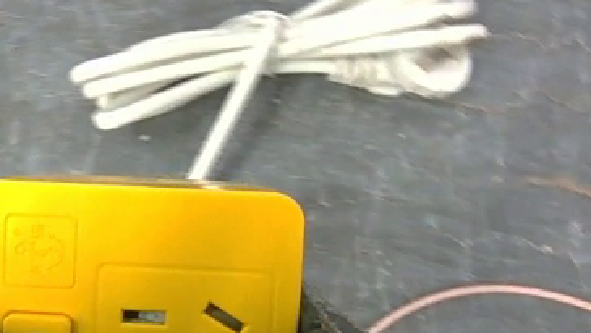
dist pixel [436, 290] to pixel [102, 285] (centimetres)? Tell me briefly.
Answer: Looks like 22.1 centimetres.
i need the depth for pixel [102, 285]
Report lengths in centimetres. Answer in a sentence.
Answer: It's about 11.6 centimetres away.
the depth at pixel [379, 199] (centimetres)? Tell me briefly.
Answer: About 32.5 centimetres.
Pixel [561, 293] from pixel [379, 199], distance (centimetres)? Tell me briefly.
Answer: approx 8.2 centimetres
